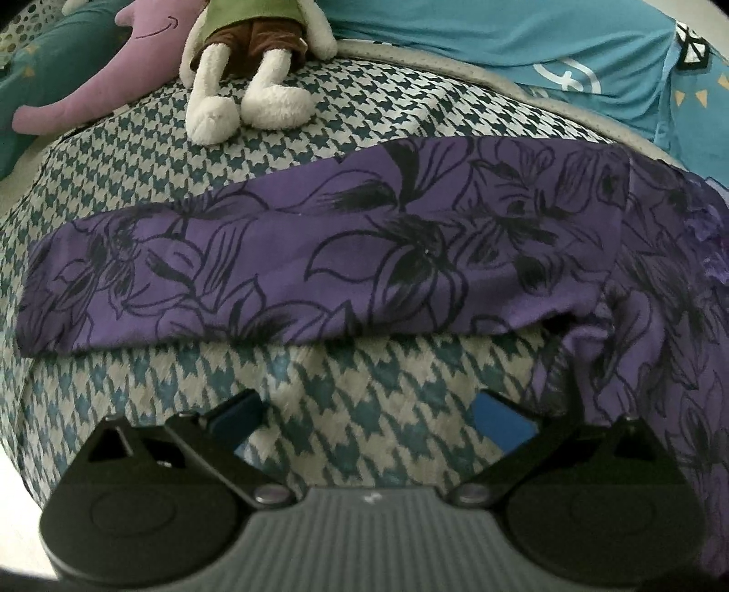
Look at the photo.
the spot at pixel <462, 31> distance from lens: 10.5 inches
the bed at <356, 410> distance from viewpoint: 6.1 inches
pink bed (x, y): not in this picture
